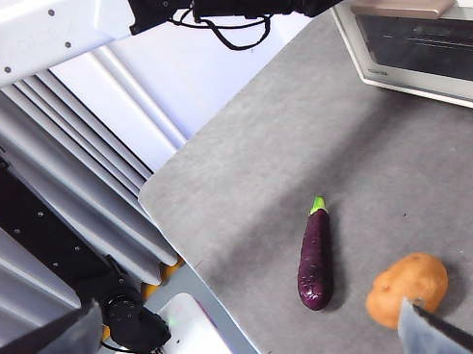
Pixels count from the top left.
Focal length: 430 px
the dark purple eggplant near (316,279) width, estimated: 1.5 inches
